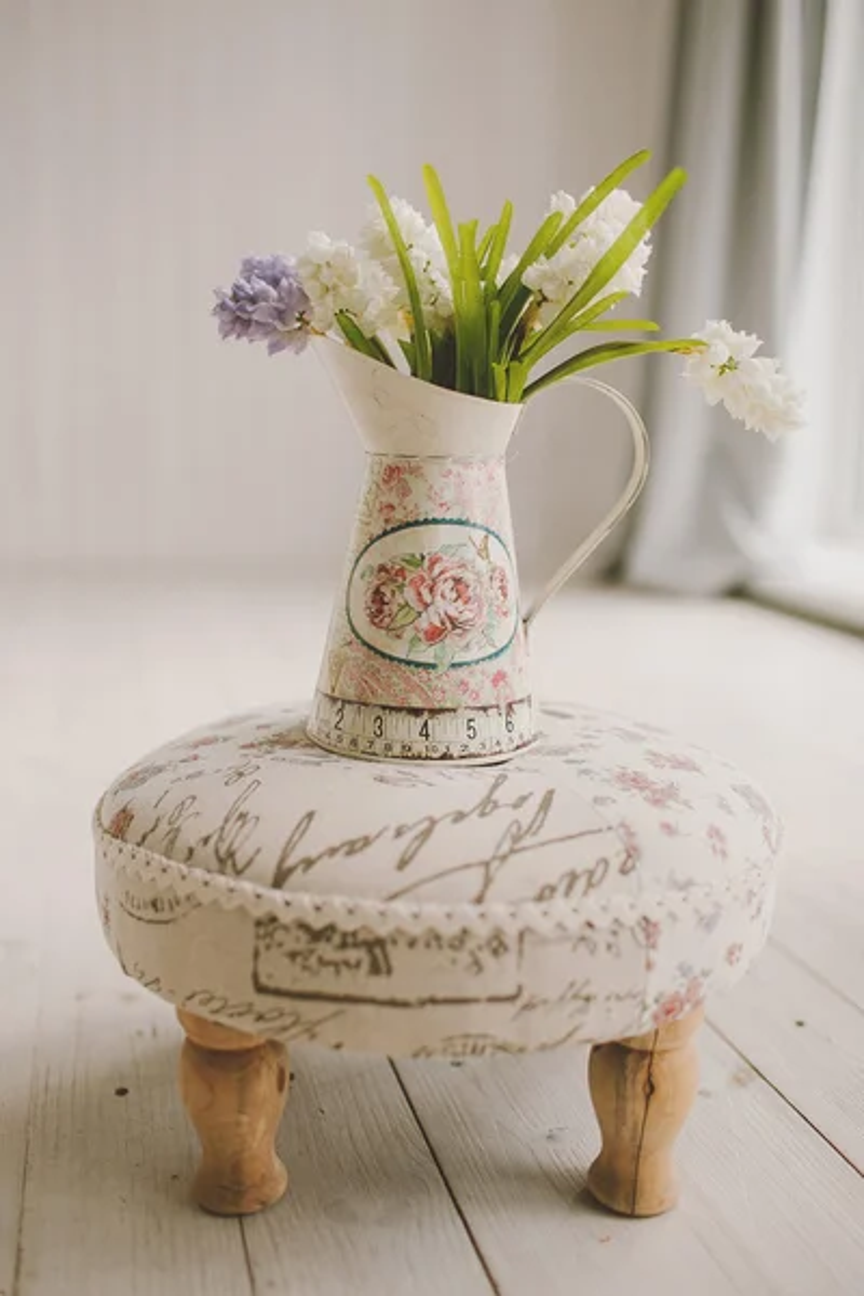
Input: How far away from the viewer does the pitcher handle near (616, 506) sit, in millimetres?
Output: 1027 millimetres
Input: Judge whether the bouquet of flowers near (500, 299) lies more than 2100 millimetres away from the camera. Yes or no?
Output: No
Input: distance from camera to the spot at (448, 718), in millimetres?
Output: 949 millimetres
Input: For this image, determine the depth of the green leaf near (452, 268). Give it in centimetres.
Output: 93.1 centimetres
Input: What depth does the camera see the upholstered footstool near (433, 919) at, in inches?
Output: 33.4 inches
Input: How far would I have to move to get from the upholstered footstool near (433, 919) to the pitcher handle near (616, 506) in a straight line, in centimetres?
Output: 26.5 centimetres
